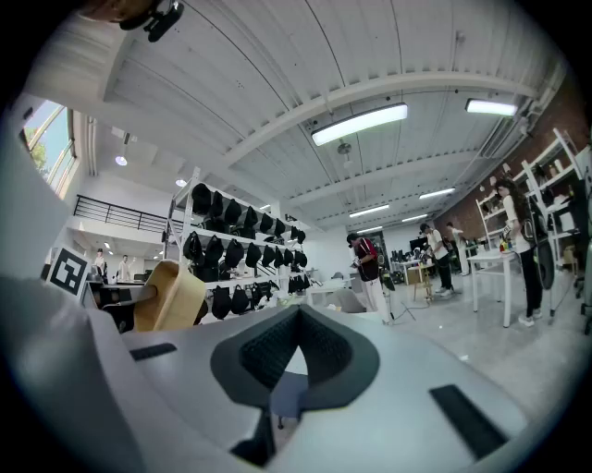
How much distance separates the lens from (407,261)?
12.899ft

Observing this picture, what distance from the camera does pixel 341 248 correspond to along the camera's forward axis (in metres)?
5.01

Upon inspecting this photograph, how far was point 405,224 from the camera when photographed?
178.35 inches

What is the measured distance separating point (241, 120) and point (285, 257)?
1905mm

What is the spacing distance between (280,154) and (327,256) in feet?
13.07

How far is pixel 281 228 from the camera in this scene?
1923 mm

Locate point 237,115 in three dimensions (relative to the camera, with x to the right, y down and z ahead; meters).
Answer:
(-0.745, -1.473, 1.280)

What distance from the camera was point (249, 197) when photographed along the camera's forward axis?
3.40 meters

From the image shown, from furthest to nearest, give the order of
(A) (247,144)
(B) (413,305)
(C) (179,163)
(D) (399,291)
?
(D) (399,291) > (B) (413,305) > (C) (179,163) > (A) (247,144)

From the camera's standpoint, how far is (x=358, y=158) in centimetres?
227.0

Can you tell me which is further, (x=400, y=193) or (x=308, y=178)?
(x=400, y=193)

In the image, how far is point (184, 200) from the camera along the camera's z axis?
45.42 inches

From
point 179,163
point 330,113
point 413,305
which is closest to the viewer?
point 330,113

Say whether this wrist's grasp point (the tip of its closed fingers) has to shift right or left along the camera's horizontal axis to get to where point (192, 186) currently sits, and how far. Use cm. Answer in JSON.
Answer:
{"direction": "left", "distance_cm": 85.1}

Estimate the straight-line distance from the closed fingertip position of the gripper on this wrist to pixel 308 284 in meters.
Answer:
2.35

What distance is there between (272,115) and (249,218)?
1319 mm

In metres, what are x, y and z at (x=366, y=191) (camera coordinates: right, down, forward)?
(1.811, -1.221, 3.438)

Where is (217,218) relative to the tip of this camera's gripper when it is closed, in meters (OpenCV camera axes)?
(-0.803, -0.239, 1.164)

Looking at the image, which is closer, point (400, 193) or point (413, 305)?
point (413, 305)

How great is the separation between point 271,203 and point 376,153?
234.9 centimetres

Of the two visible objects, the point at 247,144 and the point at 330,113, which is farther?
the point at 247,144

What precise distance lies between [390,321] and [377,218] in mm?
3853

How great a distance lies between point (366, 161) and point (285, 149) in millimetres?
1563

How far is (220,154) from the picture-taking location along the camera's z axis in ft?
5.82

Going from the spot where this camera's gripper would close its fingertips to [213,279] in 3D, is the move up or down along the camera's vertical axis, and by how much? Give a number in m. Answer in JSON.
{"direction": "down", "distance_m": 0.324}

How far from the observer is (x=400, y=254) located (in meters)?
4.25

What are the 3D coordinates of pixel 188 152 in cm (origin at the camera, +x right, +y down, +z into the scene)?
(-142.4, -108.4, 135.1)
